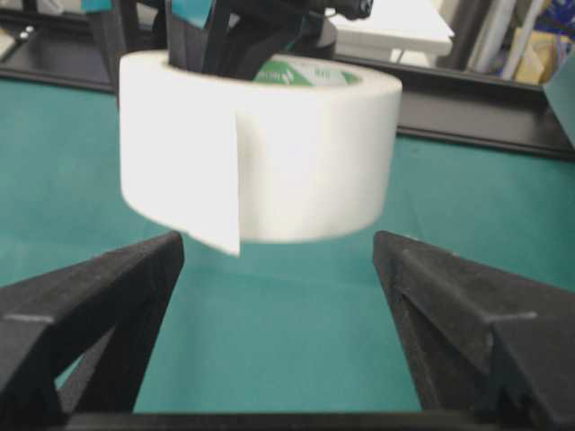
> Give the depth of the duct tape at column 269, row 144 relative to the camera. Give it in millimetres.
around 171 millimeters
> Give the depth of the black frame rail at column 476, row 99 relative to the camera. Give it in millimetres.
around 774 millimeters
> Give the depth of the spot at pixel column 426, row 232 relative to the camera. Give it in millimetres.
around 534 millimeters
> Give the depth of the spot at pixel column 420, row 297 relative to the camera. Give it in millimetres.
around 118 millimeters
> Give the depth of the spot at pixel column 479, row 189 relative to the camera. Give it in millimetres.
around 603 millimeters
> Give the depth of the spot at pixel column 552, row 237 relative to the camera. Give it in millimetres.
around 556 millimeters
